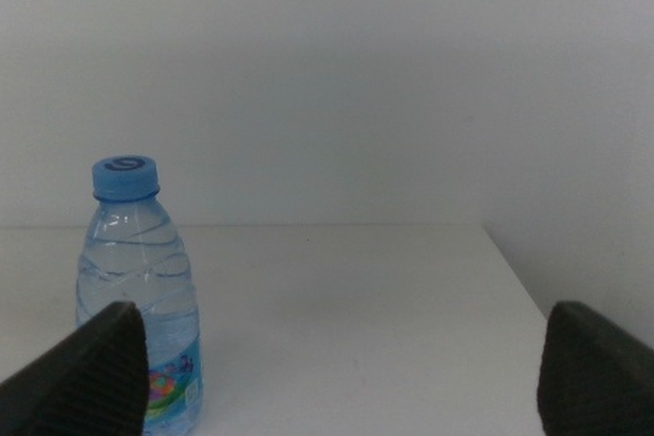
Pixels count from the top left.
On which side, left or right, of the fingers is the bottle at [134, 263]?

Left.

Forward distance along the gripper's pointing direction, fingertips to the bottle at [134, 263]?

Approximately 0.187 m.

